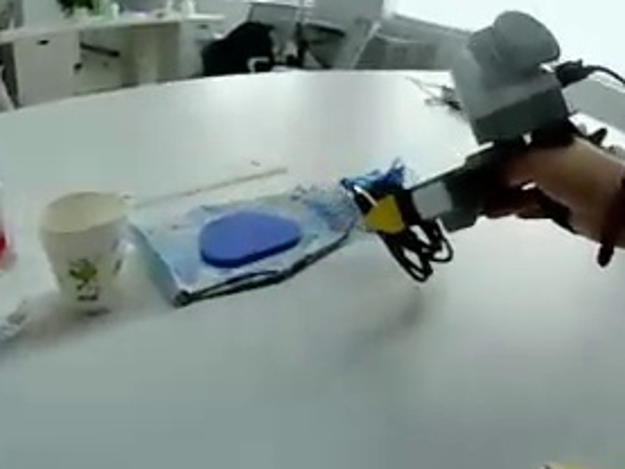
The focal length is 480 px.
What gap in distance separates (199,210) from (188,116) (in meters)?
0.41

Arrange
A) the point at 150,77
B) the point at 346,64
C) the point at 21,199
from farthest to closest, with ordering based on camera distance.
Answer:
the point at 150,77 > the point at 346,64 > the point at 21,199

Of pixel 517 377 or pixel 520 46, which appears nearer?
pixel 520 46

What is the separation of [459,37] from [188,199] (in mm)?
2428

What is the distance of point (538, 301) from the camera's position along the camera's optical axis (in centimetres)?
44.7

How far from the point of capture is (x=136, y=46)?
135.42 inches

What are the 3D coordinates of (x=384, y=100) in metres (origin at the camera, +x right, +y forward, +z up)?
(0.181, 1.130, 0.327)

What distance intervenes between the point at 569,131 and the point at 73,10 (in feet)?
12.14

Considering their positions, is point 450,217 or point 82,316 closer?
point 450,217

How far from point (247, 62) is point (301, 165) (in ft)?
7.03

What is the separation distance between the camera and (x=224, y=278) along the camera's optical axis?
1.311 feet

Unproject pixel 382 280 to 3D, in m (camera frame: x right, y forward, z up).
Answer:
(0.066, 0.443, -0.042)

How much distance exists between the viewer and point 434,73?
1721 mm

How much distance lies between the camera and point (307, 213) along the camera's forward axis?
51.2cm

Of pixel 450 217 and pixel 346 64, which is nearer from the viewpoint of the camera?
pixel 450 217

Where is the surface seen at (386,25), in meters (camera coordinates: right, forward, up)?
(0.494, 2.786, 1.307)

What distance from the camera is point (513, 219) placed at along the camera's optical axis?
0.61m

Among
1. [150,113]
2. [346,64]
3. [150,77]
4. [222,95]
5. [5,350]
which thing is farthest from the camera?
[150,77]

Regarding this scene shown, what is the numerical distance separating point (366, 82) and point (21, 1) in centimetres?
492.8

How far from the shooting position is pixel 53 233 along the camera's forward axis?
0.991 ft

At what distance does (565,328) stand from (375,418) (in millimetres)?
238

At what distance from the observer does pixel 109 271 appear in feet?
1.12

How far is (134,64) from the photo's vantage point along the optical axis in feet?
11.62
